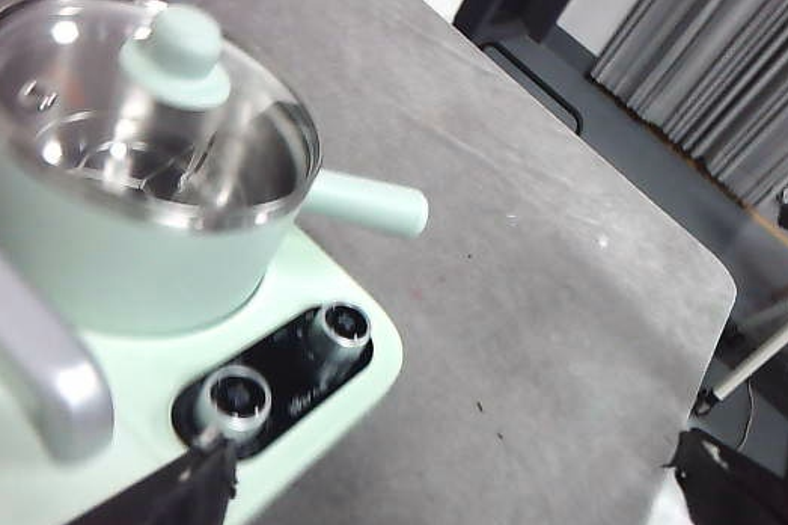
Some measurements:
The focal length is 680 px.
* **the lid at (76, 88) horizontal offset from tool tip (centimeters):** left: 17.9
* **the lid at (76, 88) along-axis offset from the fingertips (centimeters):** 22.9
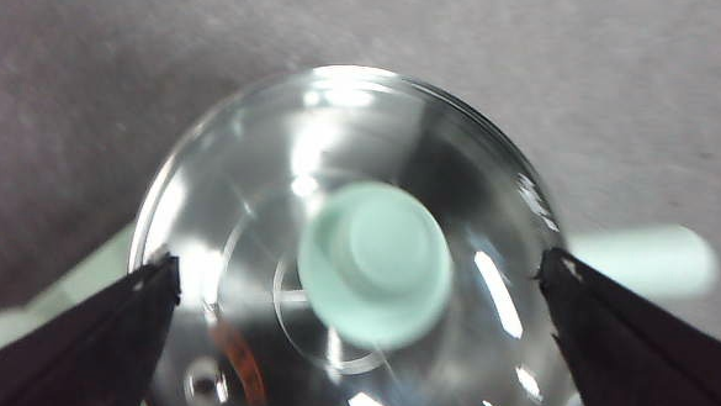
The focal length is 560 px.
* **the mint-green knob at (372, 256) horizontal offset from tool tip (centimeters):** right: 0.2
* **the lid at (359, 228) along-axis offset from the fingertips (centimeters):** 3.7
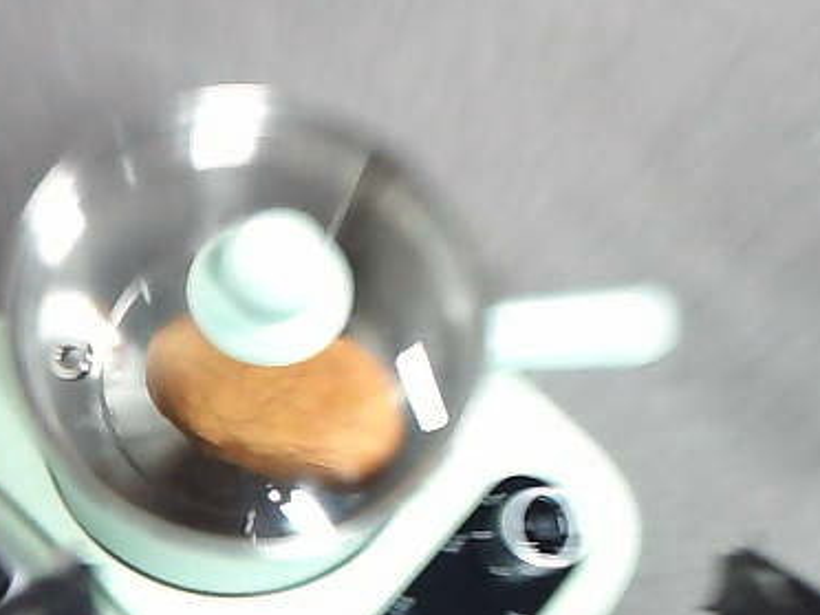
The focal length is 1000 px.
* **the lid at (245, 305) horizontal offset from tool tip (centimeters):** left: 4.9
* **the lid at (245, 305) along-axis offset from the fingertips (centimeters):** 17.0
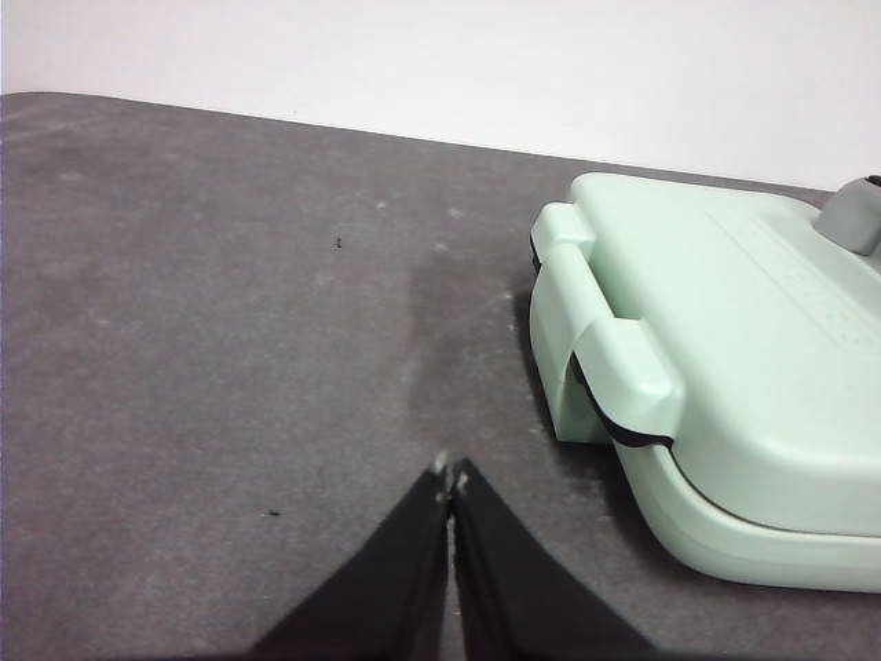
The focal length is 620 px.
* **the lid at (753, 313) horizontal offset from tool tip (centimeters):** right: 12.7
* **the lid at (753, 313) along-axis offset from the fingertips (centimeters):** 14.6
